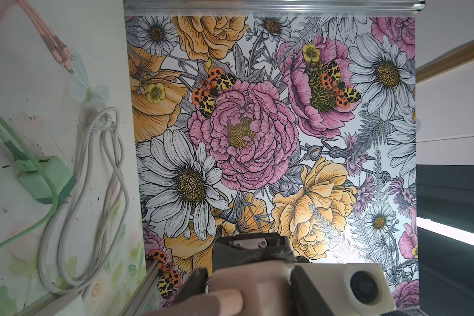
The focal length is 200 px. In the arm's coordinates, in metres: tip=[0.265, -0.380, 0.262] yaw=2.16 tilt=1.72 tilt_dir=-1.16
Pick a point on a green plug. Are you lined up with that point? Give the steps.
Green plug: at (43, 178)
Going straight down, the gripper lands: left of the image
Offset right in the image ≈ -0.174 m, after correcting for the viewing angle (in raw pixels, the point is right of the landing spot)
Offset up in the image ≈ 0.054 m
Image right, in the arm's axes = (cos(yaw), sin(yaw)) = (cos(2.16), sin(2.16)) = (-0.556, 0.831)
Image up, in the arm's axes = (-sin(yaw), cos(yaw)) = (-0.831, -0.556)
Move = offset right × image right + offset up × image up = -0.174 × (-0.556, 0.831) + 0.054 × (-0.831, -0.556) = (0.052, -0.175) m
New position = tip + move = (0.265, -0.380) + (0.052, -0.175) = (0.317, -0.555) m
Distance to move = √(0.052² + (-0.175)²) = 0.183 m
Lined up (within 0.02 m)? 0.183 ≥ 0.02, so no
